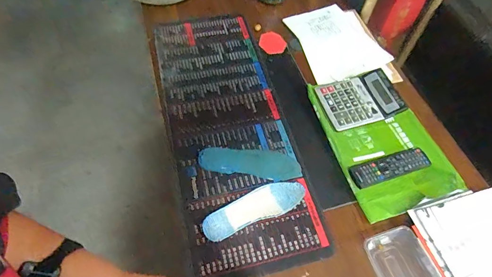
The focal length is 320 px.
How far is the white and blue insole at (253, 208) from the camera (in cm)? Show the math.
Edges: (202, 230), (304, 187)
Actual size ≈ 23.5 cm
Size in pixels = √((304 - 202)² + (230 - 187)²) = 111 px
Depth = focal length · actual size / size in pixels = 320 · 23.5 / 111 = 67.7 cm
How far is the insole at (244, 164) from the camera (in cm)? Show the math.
Edges: (197, 156), (301, 169)
Actual size ≈ 24.0 cm
Size in pixels = √((301 - 197)² + (169 - 156)²) = 105 px
Depth = focal length · actual size / size in pixels = 320 · 24.0 / 105 = 73.1 cm
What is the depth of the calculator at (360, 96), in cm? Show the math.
Edges: (324, 110), (395, 90)
Actual size ≈ 18.8 cm
Size in pixels = √((395 - 324)² + (110 - 90)²) = 74 px
Depth = focal length · actual size / size in pixels = 320 · 18.8 / 74 = 81.3 cm
